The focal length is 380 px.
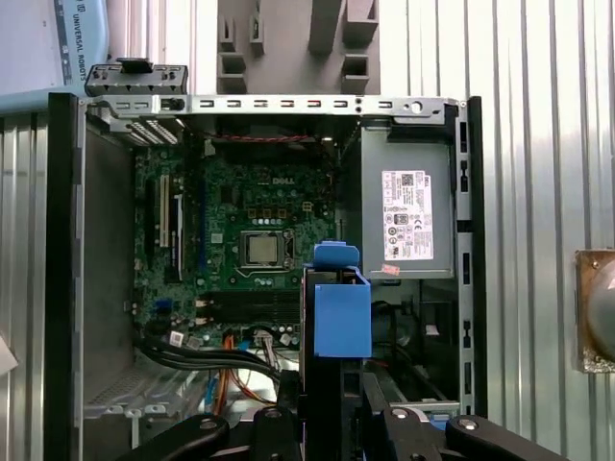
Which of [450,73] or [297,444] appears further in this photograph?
[450,73]

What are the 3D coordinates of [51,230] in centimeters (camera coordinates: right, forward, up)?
(-20.4, 29.9, 0.3)

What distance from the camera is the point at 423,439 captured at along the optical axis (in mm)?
95

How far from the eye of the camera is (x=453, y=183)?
1.070 ft

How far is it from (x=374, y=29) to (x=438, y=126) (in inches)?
8.52

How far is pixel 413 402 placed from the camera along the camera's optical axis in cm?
32.9

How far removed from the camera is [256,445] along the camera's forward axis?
92mm

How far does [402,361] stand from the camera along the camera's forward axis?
0.442m

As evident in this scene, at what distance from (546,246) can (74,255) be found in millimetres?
536

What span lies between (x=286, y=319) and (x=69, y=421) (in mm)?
230

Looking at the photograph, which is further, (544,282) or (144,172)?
(544,282)

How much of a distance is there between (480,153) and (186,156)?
0.283 meters

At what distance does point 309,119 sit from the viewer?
0.323 metres

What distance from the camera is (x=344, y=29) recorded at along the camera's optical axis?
463 millimetres

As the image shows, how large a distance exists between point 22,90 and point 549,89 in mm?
665

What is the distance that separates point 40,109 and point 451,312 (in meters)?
0.514

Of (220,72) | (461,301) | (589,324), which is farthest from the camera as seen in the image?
(589,324)

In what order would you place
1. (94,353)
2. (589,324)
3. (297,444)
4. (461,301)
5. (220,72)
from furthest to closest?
(589,324), (220,72), (94,353), (461,301), (297,444)

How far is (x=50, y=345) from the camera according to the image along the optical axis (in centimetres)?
29.6

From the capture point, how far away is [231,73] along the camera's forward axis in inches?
18.20

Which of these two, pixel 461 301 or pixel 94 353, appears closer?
pixel 461 301

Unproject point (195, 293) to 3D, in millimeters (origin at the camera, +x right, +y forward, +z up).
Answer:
(-135, 455, -70)

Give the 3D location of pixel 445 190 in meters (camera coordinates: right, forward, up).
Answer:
(0.119, 0.329, 0.039)
